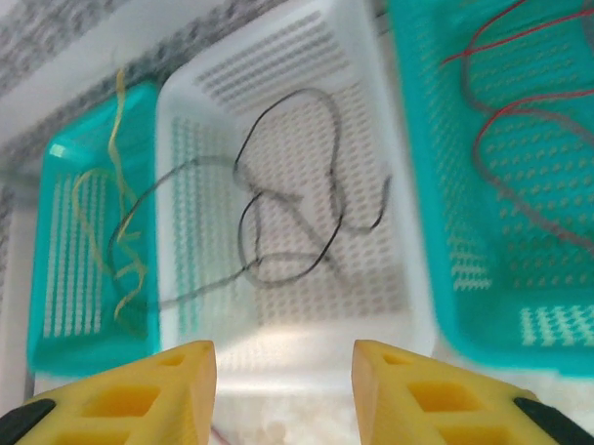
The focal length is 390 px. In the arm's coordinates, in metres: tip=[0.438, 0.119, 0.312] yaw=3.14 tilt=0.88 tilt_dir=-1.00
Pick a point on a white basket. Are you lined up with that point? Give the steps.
White basket: pixel (284, 338)
Going straight down, the gripper lands at: (444, 330)
Gap right in the image ≈ -0.189 m
Gap up in the image ≈ -0.014 m
Image right, in the arm's axes = (cos(yaw), sin(yaw)) = (cos(3.14), sin(3.14)) = (-1.000, 0.002)
Image up, in the arm's axes = (-sin(yaw), cos(yaw)) = (-0.002, -1.000)
Move = gap right × image right + gap up × image up = -0.189 × (-1.000, 0.002) + (-0.014) × (-0.002, -1.000) = (0.189, 0.014) m
Target = tip + move = (0.438, 0.119) + (0.189, 0.014) = (0.627, 0.133) m
Distance to move = √(0.189² + 0.014²) = 0.190 m
Lined up (within 0.02 m)? 0.190 ≥ 0.02, so no
